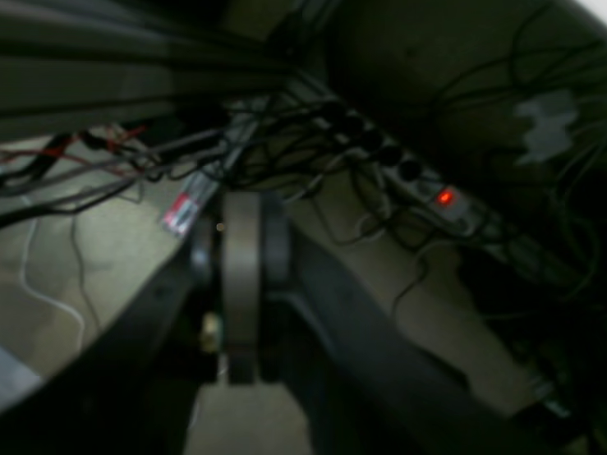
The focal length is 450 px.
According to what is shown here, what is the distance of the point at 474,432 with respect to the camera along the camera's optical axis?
0.183 ft

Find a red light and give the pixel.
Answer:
(446, 199)

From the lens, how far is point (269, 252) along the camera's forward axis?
0.089m

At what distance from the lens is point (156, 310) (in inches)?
2.95

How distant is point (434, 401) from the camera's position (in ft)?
0.197

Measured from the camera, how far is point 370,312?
7.7 cm

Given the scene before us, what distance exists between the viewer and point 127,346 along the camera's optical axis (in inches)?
2.59

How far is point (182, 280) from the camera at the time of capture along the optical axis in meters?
0.084

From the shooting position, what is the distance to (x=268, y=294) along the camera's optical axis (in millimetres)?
90

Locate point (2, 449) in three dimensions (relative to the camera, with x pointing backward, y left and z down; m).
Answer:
(-0.045, 0.033, 0.025)
